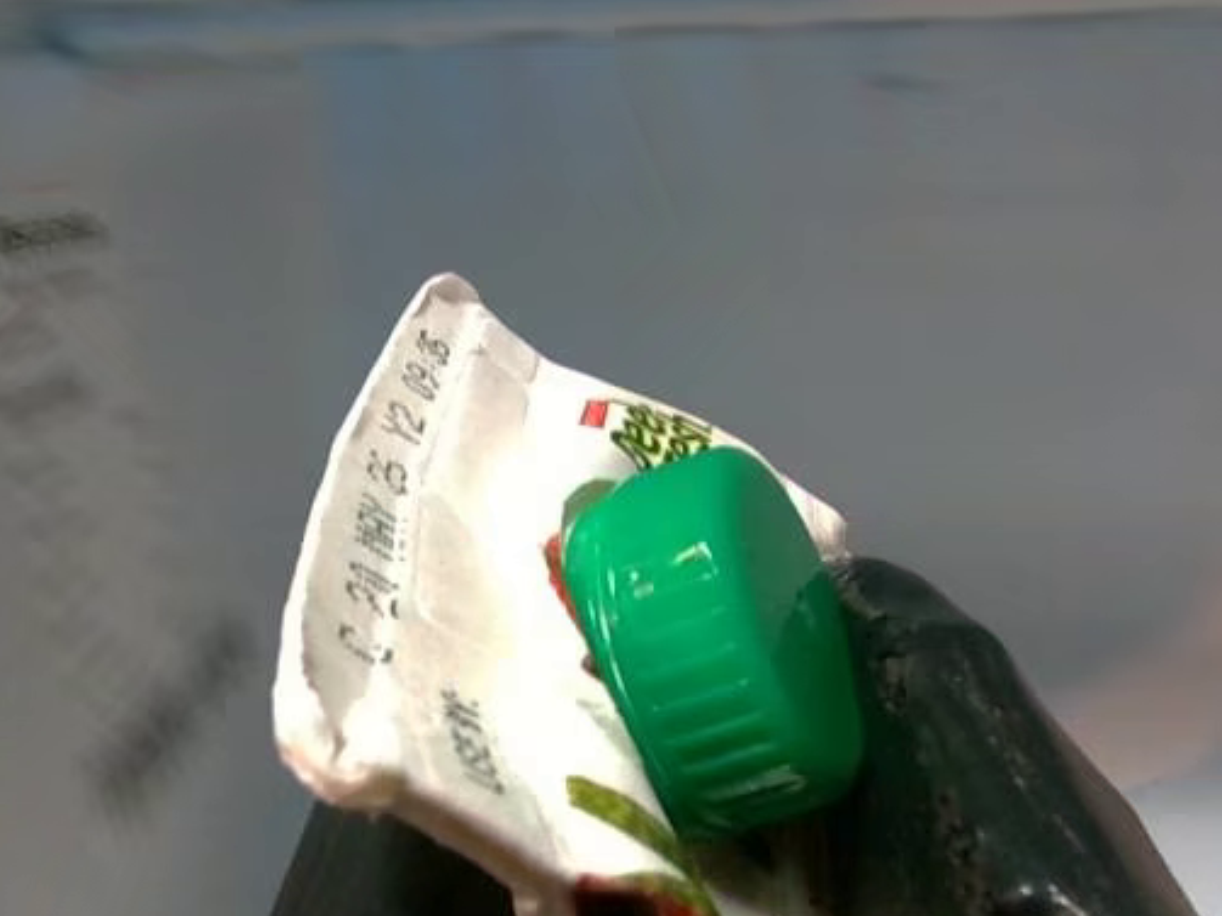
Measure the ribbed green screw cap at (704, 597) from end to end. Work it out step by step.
Actual span ≈ 2.7 cm
Endpoints: (656, 470), (786, 816)
Span in pixels = √((786 − 656)² + (816 − 470)²) = 370 px
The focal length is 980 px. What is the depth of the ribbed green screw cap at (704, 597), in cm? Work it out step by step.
Distance = focal length × actual span ÷ span in pixels = 980 × 2.7 ÷ 370 = 7.2 cm
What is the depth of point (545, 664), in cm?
6.9
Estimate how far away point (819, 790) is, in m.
0.068
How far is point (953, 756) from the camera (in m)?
0.061
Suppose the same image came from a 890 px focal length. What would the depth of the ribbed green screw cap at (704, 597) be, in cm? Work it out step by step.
Distance = focal length × actual span ÷ span in pixels = 890 × 2.7 ÷ 370 = 6.5 cm
